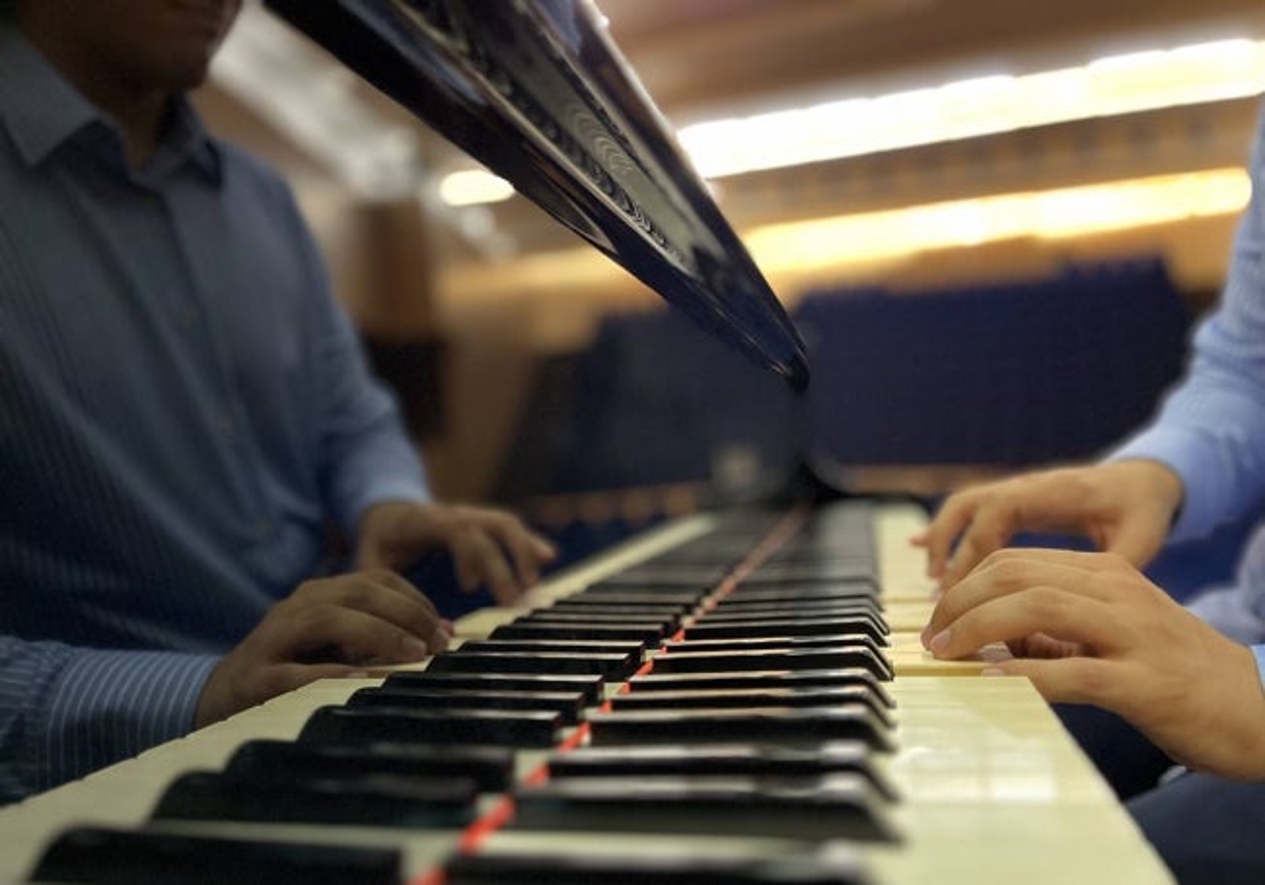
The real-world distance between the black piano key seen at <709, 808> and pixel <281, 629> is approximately 18.0 cm.
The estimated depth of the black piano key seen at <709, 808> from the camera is 39.2 cm.
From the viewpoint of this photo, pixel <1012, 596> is 47.6 cm away.
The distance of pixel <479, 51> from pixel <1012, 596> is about 22.7 cm.
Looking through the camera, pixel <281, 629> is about 50.8 cm away.
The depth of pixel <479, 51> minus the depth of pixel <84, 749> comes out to -8.7 cm.
